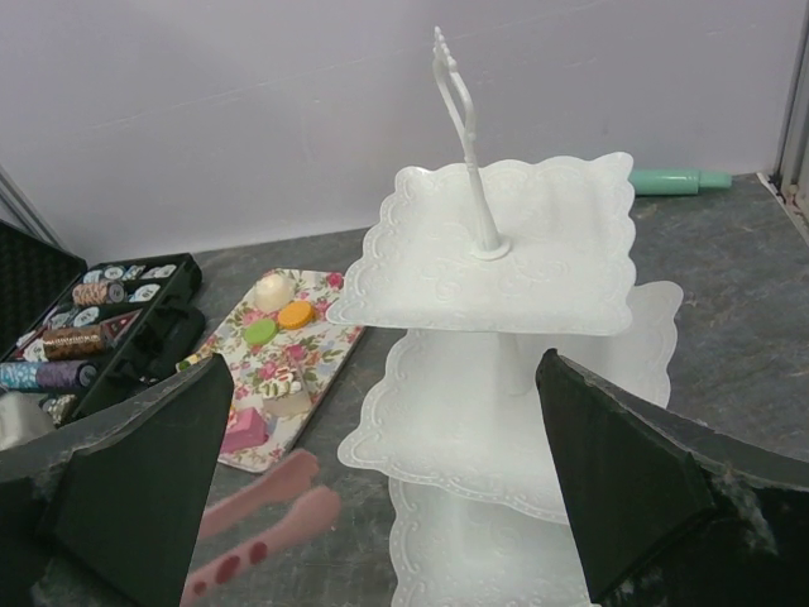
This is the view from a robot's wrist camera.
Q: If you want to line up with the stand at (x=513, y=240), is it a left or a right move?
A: right
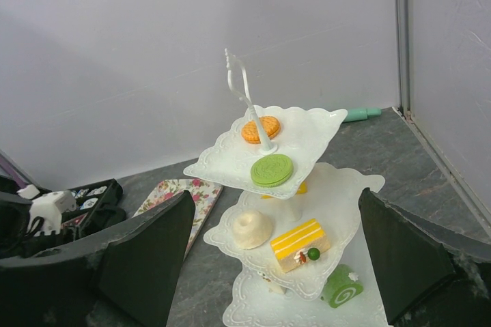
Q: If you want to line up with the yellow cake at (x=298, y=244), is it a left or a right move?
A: right
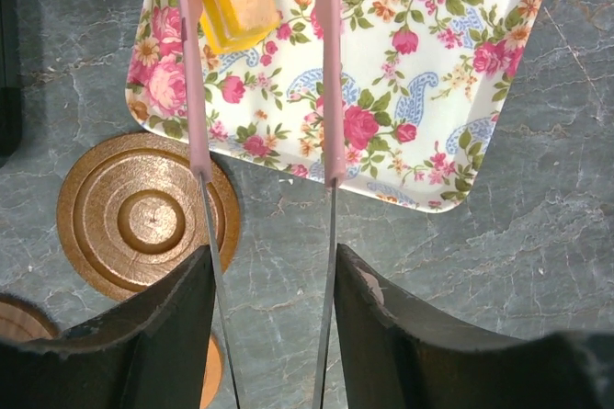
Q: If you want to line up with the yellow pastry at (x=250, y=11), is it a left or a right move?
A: left
